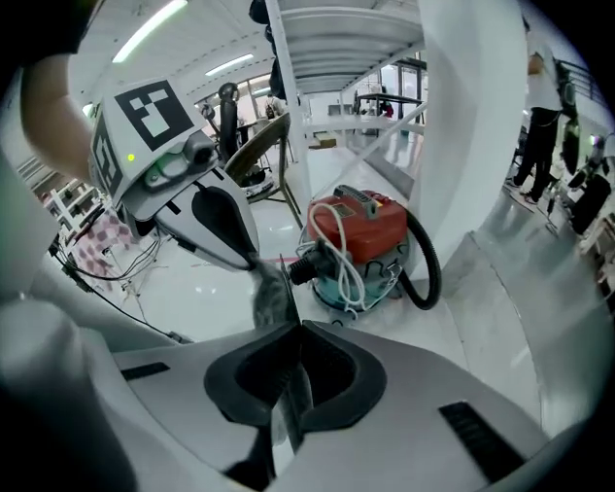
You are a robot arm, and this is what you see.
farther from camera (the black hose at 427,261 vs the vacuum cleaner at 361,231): The black hose
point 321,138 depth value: 279 centimetres
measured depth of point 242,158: 42 centimetres
